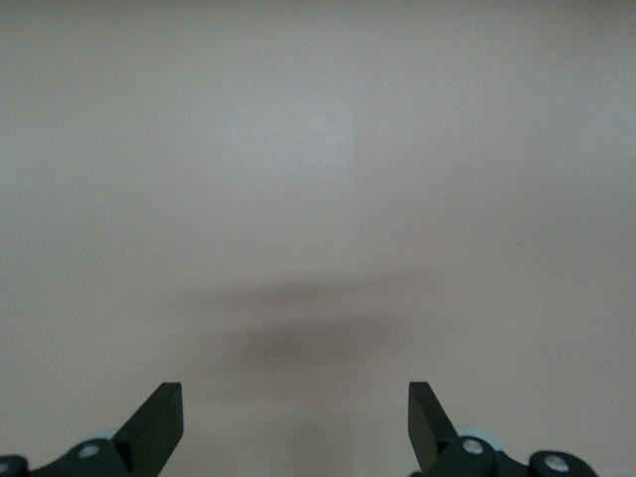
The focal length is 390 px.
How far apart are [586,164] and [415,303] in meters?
0.342

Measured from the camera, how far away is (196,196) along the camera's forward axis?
0.580 meters

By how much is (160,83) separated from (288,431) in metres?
0.579

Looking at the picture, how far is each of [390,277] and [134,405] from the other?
0.462 m

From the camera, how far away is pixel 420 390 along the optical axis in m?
0.139

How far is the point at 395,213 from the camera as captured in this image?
1.947ft

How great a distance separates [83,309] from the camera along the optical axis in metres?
0.597

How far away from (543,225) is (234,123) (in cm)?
50.2

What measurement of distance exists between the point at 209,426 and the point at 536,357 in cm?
55.2

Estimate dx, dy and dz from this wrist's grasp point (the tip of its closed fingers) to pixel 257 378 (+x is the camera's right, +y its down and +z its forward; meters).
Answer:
(-0.092, 0.157, 0.457)

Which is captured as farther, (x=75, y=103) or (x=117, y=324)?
(x=117, y=324)

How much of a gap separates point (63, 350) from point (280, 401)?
13.97 inches

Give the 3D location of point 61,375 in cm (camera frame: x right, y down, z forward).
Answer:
(-41.5, 21.1, 60.9)

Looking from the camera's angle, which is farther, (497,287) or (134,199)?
(497,287)

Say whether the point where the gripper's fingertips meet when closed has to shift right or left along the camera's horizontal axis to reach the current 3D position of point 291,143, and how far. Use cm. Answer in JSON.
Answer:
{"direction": "left", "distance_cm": 3.4}

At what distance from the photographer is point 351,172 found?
1.912 ft

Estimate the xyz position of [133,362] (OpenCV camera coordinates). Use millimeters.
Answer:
(-299, 191, 611)

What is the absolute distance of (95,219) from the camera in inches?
22.81

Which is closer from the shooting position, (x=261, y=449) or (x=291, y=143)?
(x=291, y=143)

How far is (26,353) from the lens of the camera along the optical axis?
602 mm

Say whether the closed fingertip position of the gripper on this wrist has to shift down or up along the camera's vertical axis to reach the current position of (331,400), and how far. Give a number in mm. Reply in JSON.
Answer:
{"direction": "down", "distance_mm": 198}

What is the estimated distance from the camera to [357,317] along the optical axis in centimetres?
61.4

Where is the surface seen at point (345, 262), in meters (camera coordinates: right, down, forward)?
(0.038, 0.031, 0.601)

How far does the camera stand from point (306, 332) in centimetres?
61.4

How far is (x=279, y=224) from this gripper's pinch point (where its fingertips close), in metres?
0.438
